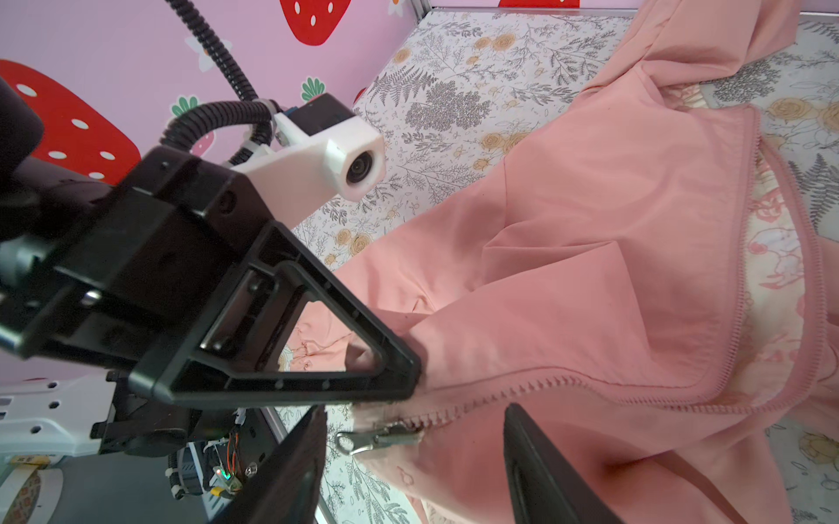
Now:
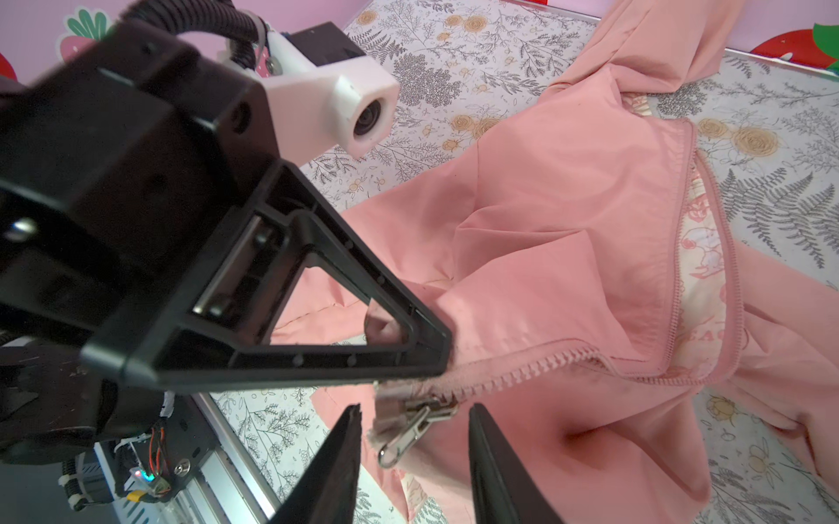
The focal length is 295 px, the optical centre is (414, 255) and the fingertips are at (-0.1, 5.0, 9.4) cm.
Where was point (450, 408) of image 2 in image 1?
[417, 433]
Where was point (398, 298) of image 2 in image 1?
[370, 330]
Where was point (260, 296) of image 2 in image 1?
[256, 331]
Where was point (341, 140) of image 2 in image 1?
[338, 190]
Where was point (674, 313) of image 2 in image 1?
[735, 330]
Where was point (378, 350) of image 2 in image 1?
[351, 376]
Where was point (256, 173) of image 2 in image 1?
[250, 236]
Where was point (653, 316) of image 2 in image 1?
[708, 334]
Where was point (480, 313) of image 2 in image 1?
[450, 341]
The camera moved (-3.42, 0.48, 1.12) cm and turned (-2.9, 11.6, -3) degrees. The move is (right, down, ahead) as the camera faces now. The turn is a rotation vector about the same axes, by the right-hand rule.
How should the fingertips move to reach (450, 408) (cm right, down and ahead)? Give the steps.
In image 1: (417, 433)
Lens distortion: small
Corrected for the turn = (417, 433) rotated by (2.9, -11.6, 3) degrees = (348, 415)
Disparity in x = 348 - 450 = -102 px
Pixels from centre = 348 - 414 = -66 px
Depth = (focal length * move right - pixels from centre * move ahead) / disparity = (295 * (-3.42) - (-66) * 1.12) / (-102) = (-1008.9 - (-73.92)) / (-102) = -934.98 / (-102) = 9.2 cm
Right of the camera ≈ 1.1 cm
Down from the camera ≈ 4.5 cm
From the fingertips = (right, down, depth) - fingertips = (1.1, 4.5, 9.2) - (-0.1, 5.0, 9.4) = (1.2, -0.5, -0.2) cm
Would the fingertips close on that exact spot? yes
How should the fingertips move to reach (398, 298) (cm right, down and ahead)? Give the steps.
In image 1: (370, 330)
Lens distortion: small
Corrected for the turn = (370, 330) rotated by (2.9, -11.6, 3) degrees = (303, 314)
Disparity in x = 303 - 398 = -95 px
Pixels from centre = 303 - 414 = -111 px
Depth = (focal length * move right - pixels from centre * move ahead) / disparity = (295 * (-3.42) - (-111) * 1.12) / (-95) = (-1008.9 - (-124.32)) / (-95) = -884.58 / (-95) = 9.3 cm
Right of the camera = (x - centre x) * depth / focal length = (398 - 414) * 9.3 / 295 = -0.5 cm
Down from the camera = (y - centre y) * depth / focal length = (298 - 255) * 9.3 / 295 = 1.4 cm
From the fingertips = (right, down, depth) - fingertips = (-0.5, 1.4, 9.3) - (-0.1, 5.0, 9.4) = (-0.4, -3.6, -0.1) cm
Would the fingertips close on that exact spot? no
